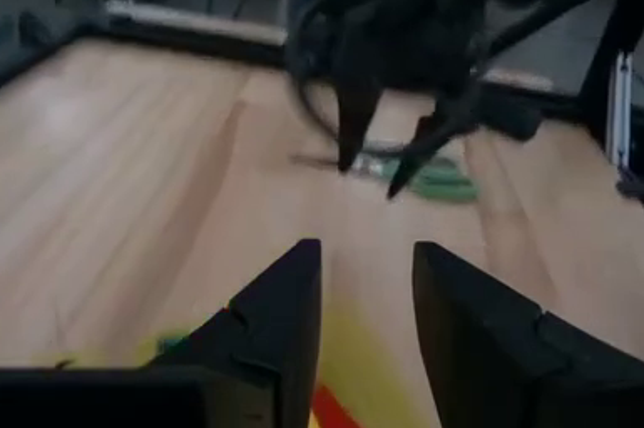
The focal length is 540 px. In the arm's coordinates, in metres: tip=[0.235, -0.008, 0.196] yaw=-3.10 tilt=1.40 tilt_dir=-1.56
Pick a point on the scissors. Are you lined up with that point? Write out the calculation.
Scissors: pixel (440, 183)
Spot straight below the gripper: below the picture
Gap right in the picture ~ 0.136 m
Gap up in the picture ~ 0.387 m
Picture right, in the arm's axes = (cos(yaw), sin(yaw)) = (cos(-3.10), sin(-3.10)) = (-0.999, -0.042)
Picture up, in the arm's axes = (-sin(yaw), cos(yaw)) = (0.042, -0.999)
Move = gap right * picture right + gap up * picture up = 0.136 * (-0.999, -0.042) + 0.387 * (0.042, -0.999) = (-0.120, -0.392) m
Target = tip + move = (0.235, -0.008) + (-0.120, -0.392) = (0.115, -0.400) m
Distance to move = sqrt((-0.120)**2 + (-0.392)**2) = 0.410 m
Lined up (within 0.02 m)? 0.410 >= 0.02, so no
